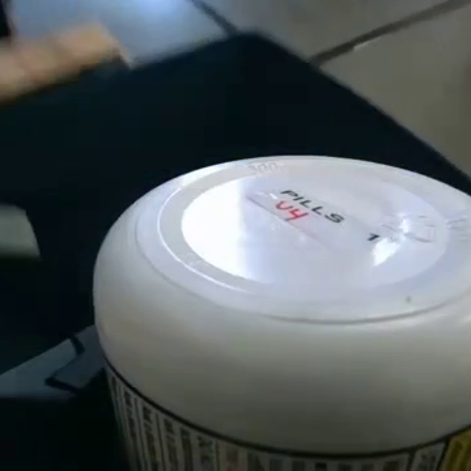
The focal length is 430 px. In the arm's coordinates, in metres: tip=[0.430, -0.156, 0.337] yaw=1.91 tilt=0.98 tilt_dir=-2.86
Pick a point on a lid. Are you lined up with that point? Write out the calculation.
Lid: pixel (319, 249)
Where the gripper would land if lowered vertically: (305, 307)
Error right in the image ≈ -0.006 m, ignoring height (the point only appears right of the landing spot because of the viewpoint)
Error up in the image ≈ -0.012 m, ignoring height (the point only appears above the landing spot because of the viewpoint)
Image right, in the arm's axes = (cos(yaw), sin(yaw)) = (cos(1.91), sin(1.91)) = (-0.333, 0.943)
Image up, in the arm's axes = (-sin(yaw), cos(yaw)) = (-0.943, -0.333)
Move = error right * image right + error up * image up = -0.006 * (-0.333, 0.943) + (-0.012) * (-0.943, -0.333) = (0.013, -0.002) m
New position = tip + move = (0.430, -0.156) + (0.013, -0.002) = (0.443, -0.158) m
Length of the move = sqrt(0.013^2 + (-0.002)^2) = 0.013 m
Lined up (within 0.02 m)? 0.013 < 0.02, so yes
